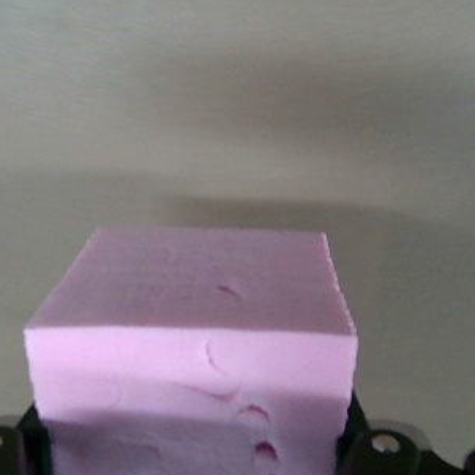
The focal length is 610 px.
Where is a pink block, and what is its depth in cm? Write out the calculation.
Pixel: (193, 351)
Edges: (33, 387), (351, 387)
Apparent size = 351 − 33 = 318 px
Physical size ≈ 6.1 cm
Depth = focal length × physical size / apparent size = 610 × 6.1 / 318 = 11.7 cm
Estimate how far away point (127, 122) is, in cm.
22.8
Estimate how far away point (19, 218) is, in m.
0.234
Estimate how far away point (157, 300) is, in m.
0.124
